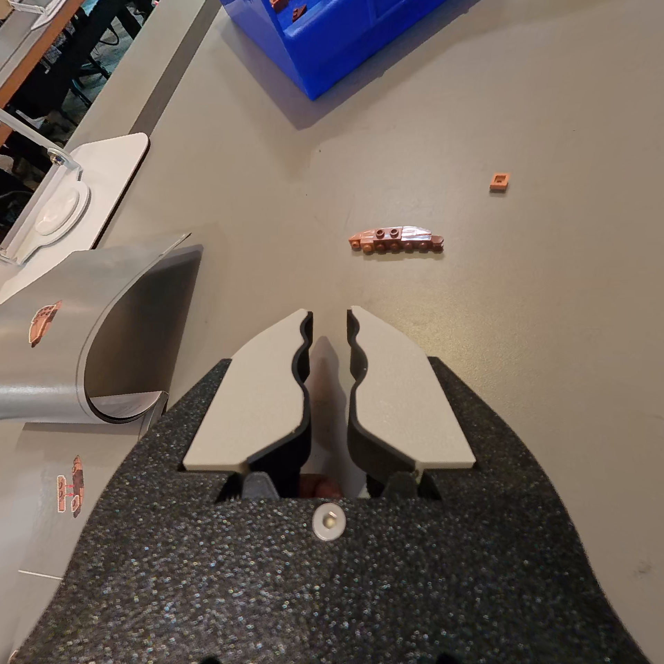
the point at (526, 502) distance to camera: 56 mm
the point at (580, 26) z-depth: 174 mm
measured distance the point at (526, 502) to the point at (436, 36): 311 mm
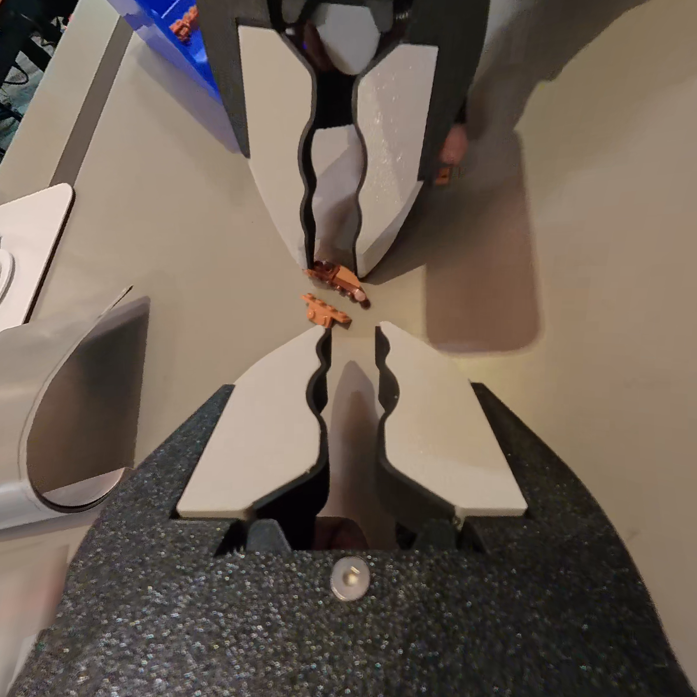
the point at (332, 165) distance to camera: 214 mm
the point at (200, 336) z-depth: 210 mm
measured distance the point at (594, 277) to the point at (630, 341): 30 mm
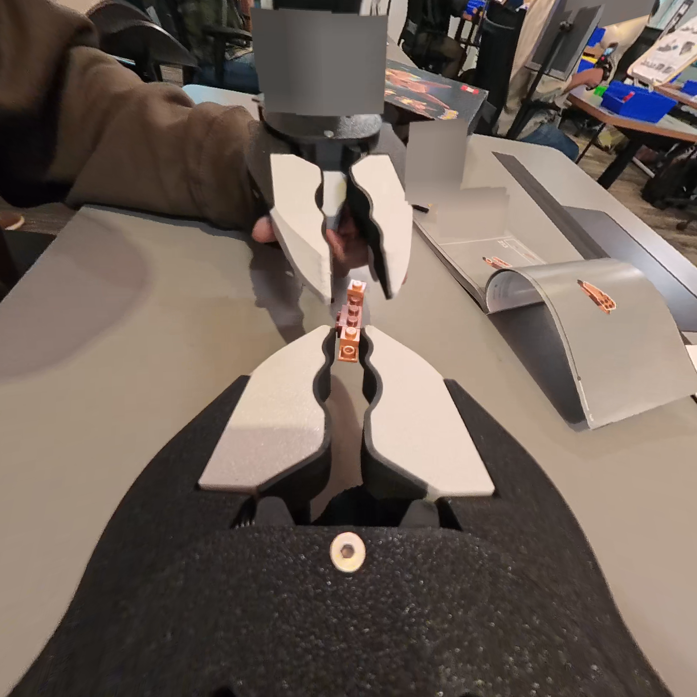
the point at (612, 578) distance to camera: 165 mm
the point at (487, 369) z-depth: 242 mm
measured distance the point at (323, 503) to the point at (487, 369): 166 mm
